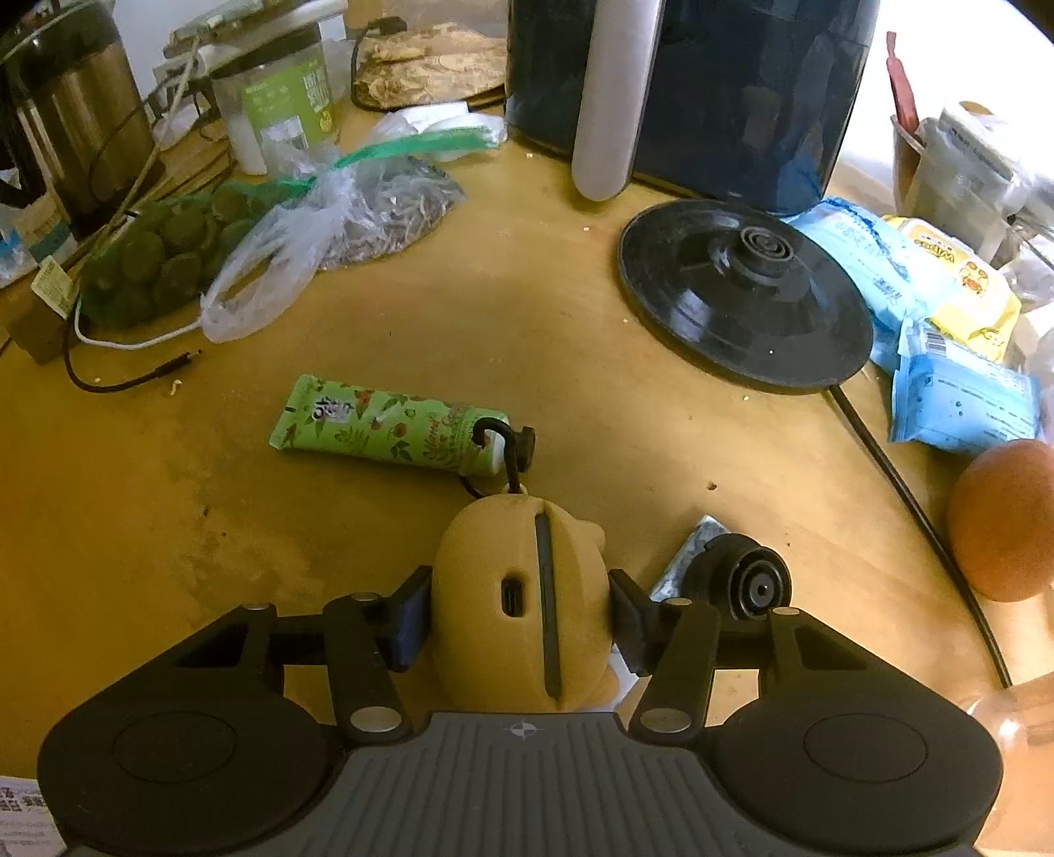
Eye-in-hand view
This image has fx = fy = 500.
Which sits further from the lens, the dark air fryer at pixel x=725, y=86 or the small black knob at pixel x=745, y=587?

The dark air fryer.

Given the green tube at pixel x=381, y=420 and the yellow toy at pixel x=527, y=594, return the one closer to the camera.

The yellow toy is the nearer one.

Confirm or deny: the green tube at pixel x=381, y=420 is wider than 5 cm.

nope

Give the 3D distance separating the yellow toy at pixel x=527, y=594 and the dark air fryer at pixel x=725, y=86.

That's roughly 0.291 m.

